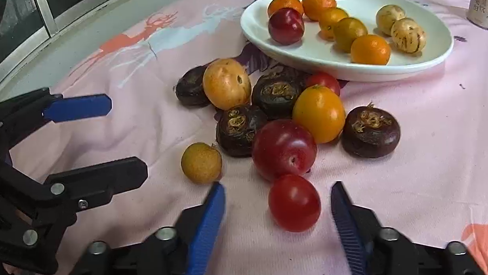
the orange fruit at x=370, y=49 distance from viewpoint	0.196 meters.
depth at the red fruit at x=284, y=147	0.134 meters.
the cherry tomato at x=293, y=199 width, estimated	0.027 meters.
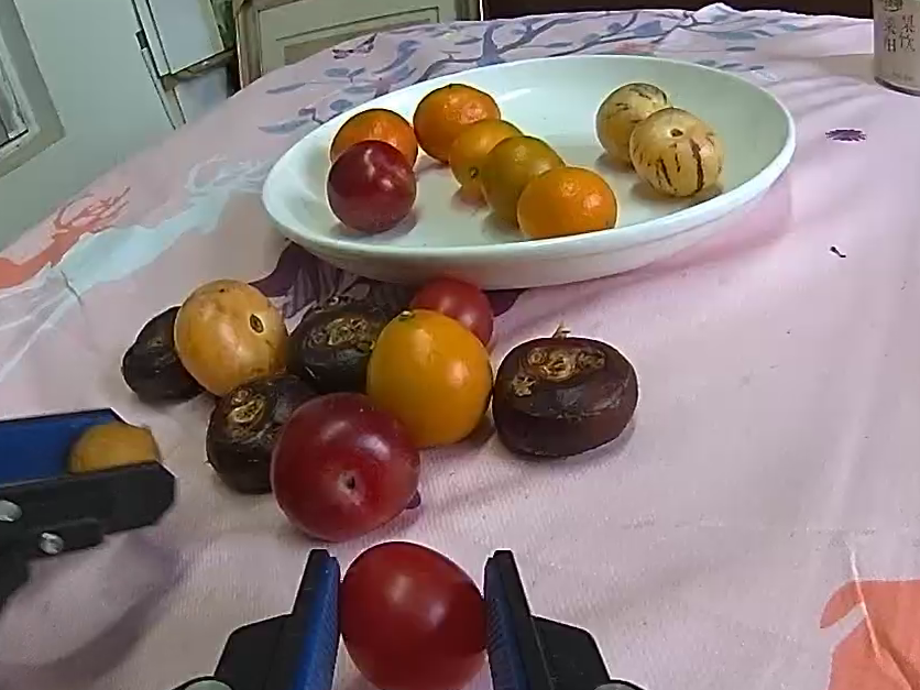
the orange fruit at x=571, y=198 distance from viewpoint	0.229 meters.
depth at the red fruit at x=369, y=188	0.281 meters.
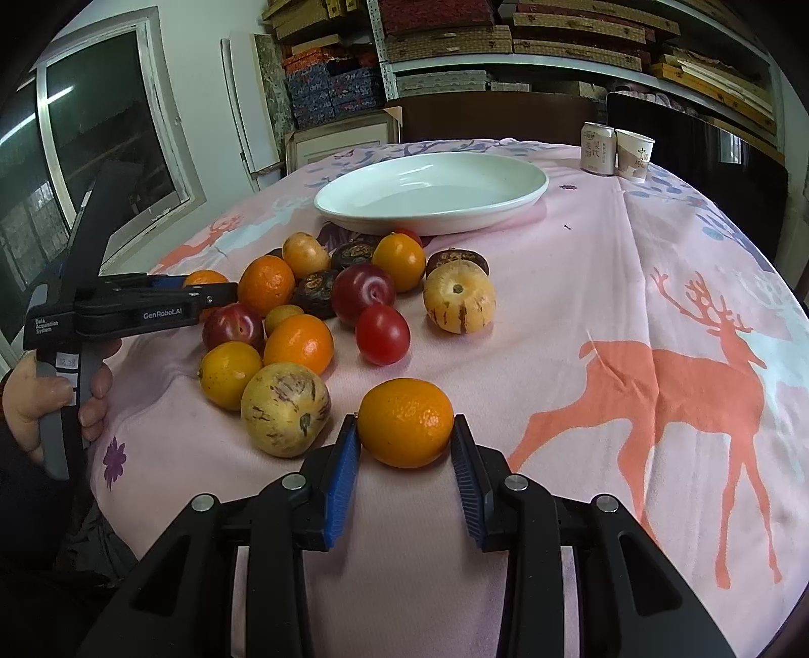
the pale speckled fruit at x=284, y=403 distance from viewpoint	0.113 meters.
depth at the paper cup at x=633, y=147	0.320 meters.
